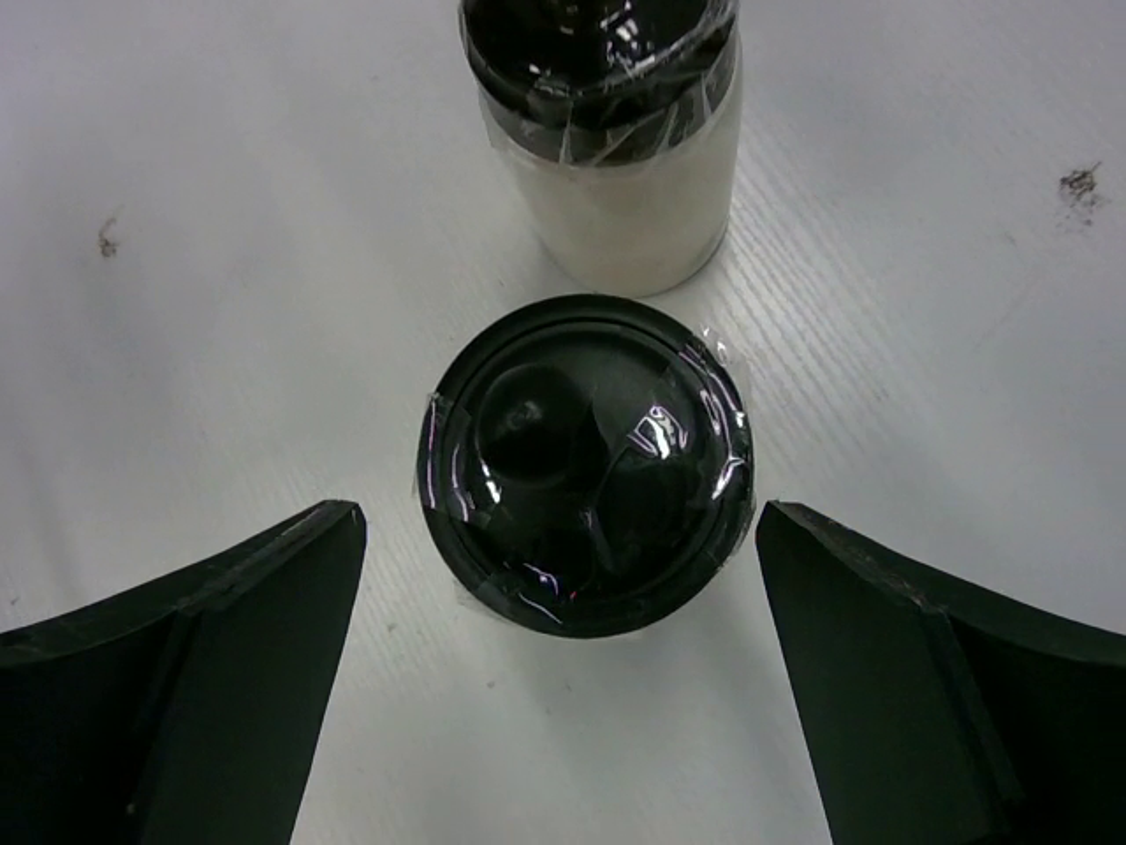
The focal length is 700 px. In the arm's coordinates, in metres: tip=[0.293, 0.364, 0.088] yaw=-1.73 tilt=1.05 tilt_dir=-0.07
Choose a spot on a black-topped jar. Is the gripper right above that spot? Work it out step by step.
Black-topped jar: at (556, 506)
Where the gripper would land: (557, 516)
Gap right in the picture ≈ 0.006 m
Gap up in the picture ≈ 0.000 m
Picture right, in the arm's axes = (cos(yaw), sin(yaw)) = (cos(-1.73), sin(-1.73)) = (-0.159, -0.987)
Picture up, in the arm's axes = (-sin(yaw), cos(yaw)) = (0.987, -0.159)
Move = gap right * picture right + gap up * picture up = 0.006 * (-0.159, -0.987) + 0.000 * (0.987, -0.159) = (-0.001, -0.006) m
Target = tip + move = (0.293, 0.364) + (-0.001, -0.006) = (0.292, 0.358) m
Length of the move = sqrt((-0.001)^2 + (-0.006)^2) = 0.006 m
Lined up (within 0.02 m)? 0.006 < 0.02, so yes
